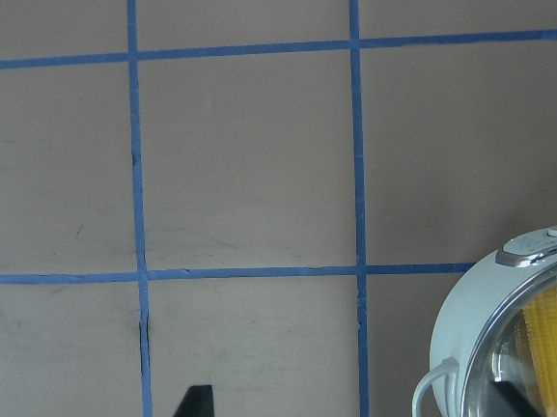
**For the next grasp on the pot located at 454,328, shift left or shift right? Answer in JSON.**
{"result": "right"}

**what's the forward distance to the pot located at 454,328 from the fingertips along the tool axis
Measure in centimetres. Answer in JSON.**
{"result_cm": 21.9}

